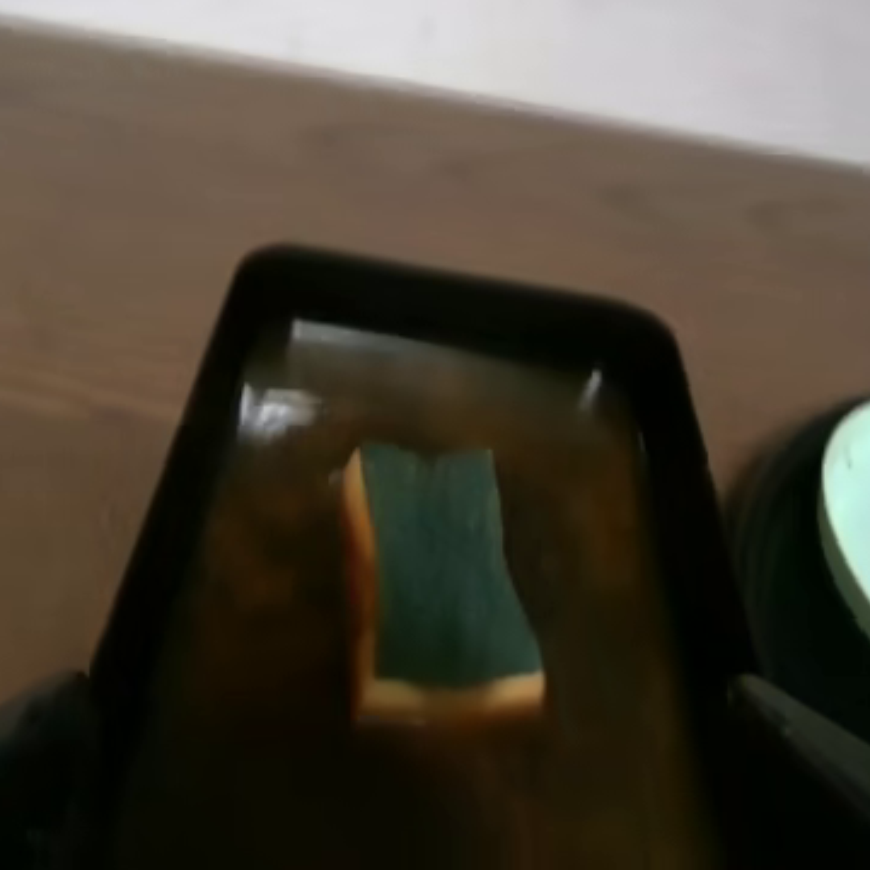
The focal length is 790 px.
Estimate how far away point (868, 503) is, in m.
0.333
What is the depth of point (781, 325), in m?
0.427
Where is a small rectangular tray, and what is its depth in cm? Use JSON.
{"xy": [245, 776], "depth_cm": 22.2}
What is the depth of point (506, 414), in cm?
34.0
